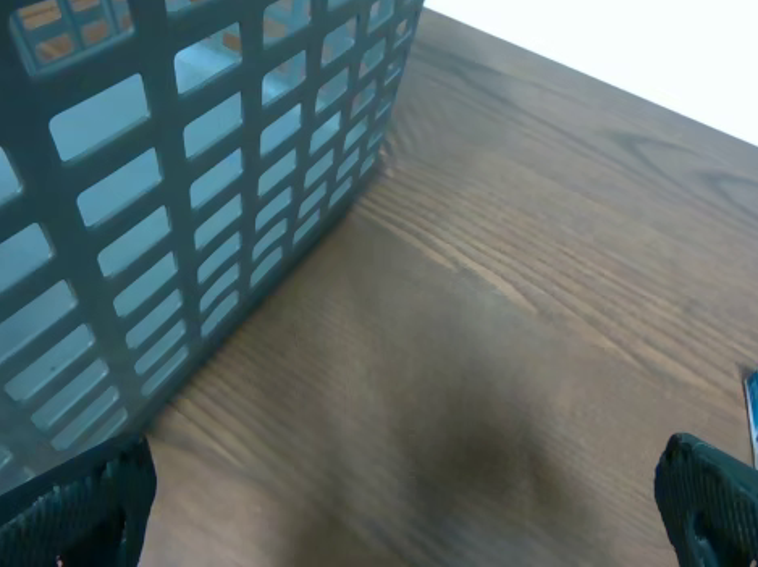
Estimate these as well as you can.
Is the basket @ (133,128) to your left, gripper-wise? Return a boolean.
true

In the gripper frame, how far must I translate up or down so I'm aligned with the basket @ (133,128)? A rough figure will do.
up 48 mm

